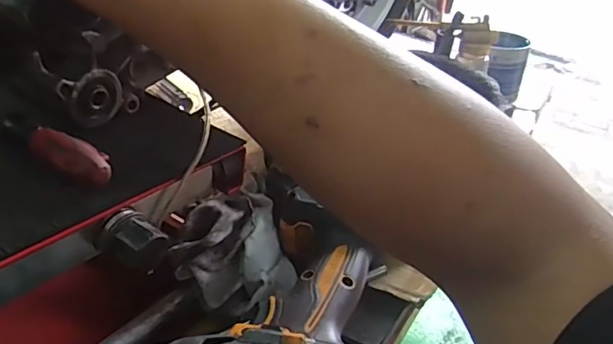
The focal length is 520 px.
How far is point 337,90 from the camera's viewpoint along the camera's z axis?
0.228 m

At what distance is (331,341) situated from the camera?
34.1cm

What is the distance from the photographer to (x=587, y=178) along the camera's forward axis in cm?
240.0

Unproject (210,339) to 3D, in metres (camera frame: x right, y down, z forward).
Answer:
(-0.058, 0.101, 0.313)

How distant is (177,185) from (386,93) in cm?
16.7

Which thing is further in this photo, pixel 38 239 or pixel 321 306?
pixel 321 306

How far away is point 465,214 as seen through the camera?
22.7cm

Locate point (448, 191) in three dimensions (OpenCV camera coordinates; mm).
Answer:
(61, 8, 225)

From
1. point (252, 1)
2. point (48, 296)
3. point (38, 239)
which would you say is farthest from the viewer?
point (48, 296)

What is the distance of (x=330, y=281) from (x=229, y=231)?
0.093 m

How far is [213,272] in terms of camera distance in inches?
16.17

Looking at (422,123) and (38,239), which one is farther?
(38,239)

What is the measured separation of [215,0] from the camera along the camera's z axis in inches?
8.80

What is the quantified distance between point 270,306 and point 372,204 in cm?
16.2

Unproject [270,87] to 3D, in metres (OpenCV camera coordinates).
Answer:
(-0.016, -0.038, 0.232)

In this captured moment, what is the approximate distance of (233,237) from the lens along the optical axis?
1.395 ft

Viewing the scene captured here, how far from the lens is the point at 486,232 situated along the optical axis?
9.09 inches

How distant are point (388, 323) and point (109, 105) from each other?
281 millimetres

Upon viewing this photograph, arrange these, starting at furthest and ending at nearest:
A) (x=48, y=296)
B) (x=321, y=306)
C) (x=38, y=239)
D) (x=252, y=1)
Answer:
(x=48, y=296), (x=321, y=306), (x=38, y=239), (x=252, y=1)

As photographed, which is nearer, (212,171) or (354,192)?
(354,192)

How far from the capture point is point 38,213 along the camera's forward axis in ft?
0.935

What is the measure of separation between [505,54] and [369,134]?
69.8 centimetres

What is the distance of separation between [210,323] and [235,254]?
0.189 ft
